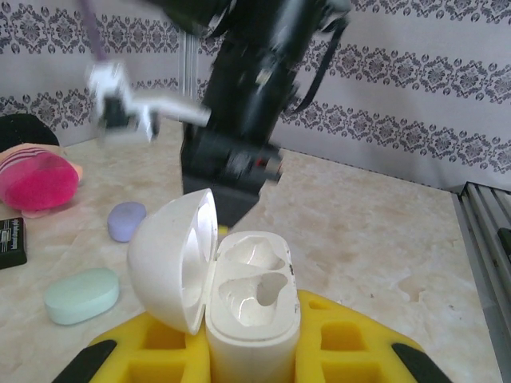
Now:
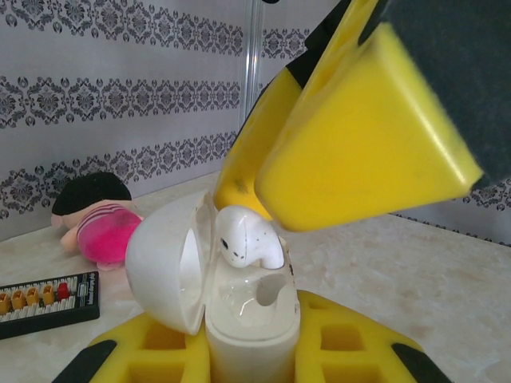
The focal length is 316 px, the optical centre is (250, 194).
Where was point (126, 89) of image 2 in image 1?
[42, 19]
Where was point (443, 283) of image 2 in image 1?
[370, 217]
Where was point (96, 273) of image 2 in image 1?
[20, 219]
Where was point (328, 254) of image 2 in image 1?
[268, 196]
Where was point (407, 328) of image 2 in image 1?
[336, 255]
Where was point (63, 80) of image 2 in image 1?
out of view
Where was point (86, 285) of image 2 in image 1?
[9, 231]
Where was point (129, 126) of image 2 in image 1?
[52, 65]
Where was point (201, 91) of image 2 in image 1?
[134, 30]
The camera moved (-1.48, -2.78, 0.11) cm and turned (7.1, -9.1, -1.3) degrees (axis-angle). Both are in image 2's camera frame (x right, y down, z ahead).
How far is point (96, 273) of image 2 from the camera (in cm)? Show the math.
In image 1: (20, 219)
Lens distortion: small
Without the rotation = (20, 219) rotated by (-7.1, 9.1, 1.3) degrees = (86, 250)
Disparity in y = 250 − 273 = -23 px
Pixels from centre = 250 − 194 = 56 px
Depth = (focal length × move down − pixels from centre × move ahead) / disparity = (316 × (-2.78) − 56 × 0.11) / (-23) = (-878.48 − 6.16) / (-23) = -884.64 / (-23) = 38.5 cm
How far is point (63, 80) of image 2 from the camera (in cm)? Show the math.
In image 1: out of view, so can't triangulate
Depth by eye ≈ 49.3 cm
